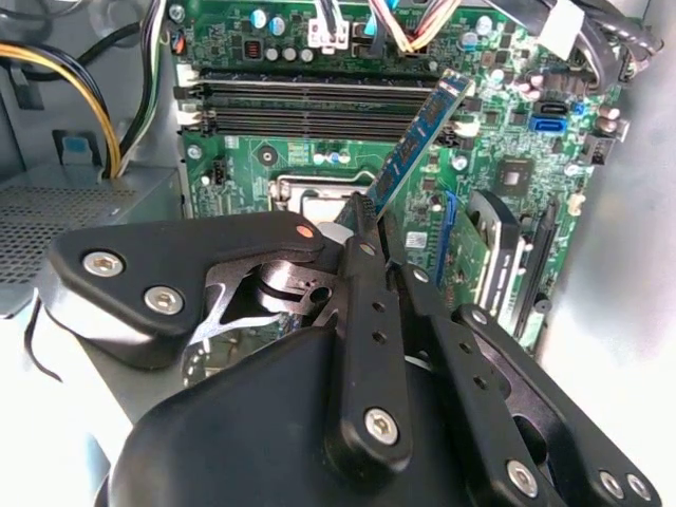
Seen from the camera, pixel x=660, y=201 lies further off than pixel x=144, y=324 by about 13.2 cm.
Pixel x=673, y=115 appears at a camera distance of 19.4 cm.
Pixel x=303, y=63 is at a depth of 21.6 cm.
